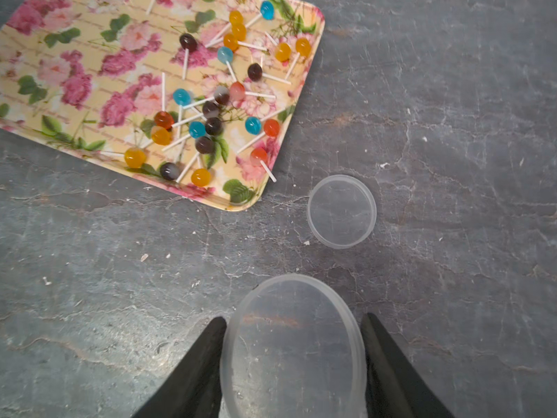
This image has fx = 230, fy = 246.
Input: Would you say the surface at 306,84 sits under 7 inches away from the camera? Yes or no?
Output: no
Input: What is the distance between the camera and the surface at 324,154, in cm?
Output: I'd estimate 20.8 centimetres.
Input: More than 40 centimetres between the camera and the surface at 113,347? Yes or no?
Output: no
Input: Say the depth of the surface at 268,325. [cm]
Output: Maybe 17.7 centimetres.
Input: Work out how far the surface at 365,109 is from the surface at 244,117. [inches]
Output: Around 4.5 inches.
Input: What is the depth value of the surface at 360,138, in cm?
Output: 21.1 centimetres.
